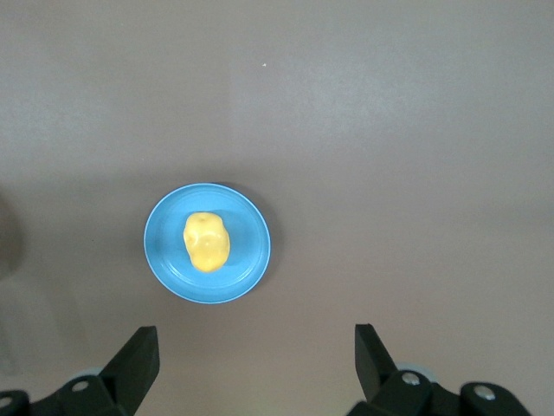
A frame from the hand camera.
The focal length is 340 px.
Any idea how wide the potato is, in cm? Around 6 cm across.
Give me the depth of the potato. Measure in cm. 49 cm or so.
Estimate the actual length of the potato. Measure in cm. Approximately 9 cm.
